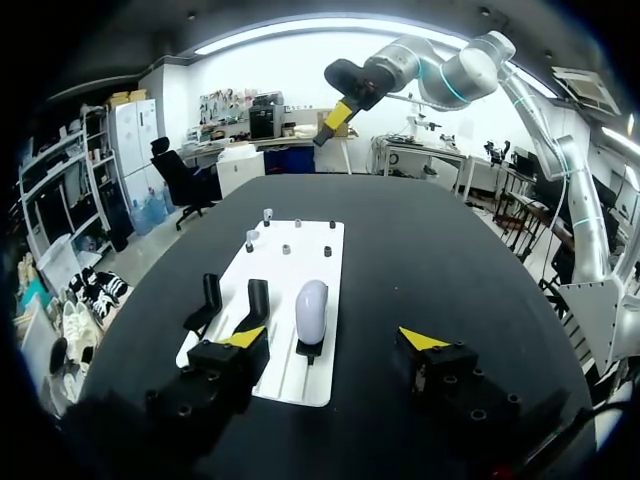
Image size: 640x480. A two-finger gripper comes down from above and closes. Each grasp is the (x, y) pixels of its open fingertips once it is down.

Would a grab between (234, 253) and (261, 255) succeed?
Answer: No

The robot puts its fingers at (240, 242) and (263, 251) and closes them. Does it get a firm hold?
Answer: Yes

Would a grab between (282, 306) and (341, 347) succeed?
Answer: Yes

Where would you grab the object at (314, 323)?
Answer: [[286, 321], [338, 325]]

